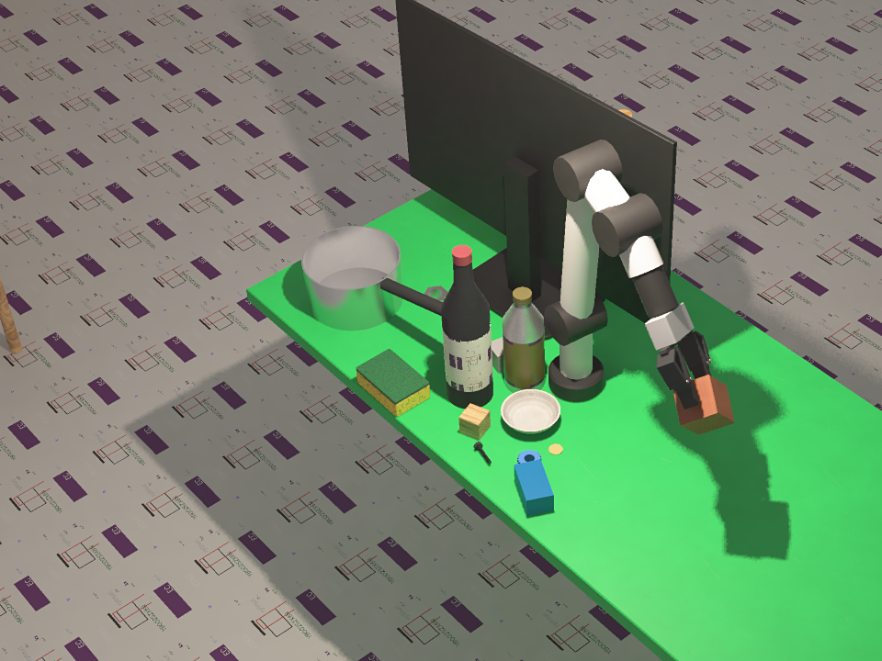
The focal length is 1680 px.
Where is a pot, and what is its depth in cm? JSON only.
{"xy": [356, 269], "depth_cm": 297.5}
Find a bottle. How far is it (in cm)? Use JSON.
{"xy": [467, 336], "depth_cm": 259.9}
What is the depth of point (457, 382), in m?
2.672
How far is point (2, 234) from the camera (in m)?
4.216
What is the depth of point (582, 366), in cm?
267.9
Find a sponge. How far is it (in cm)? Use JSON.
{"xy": [392, 382], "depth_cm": 271.3}
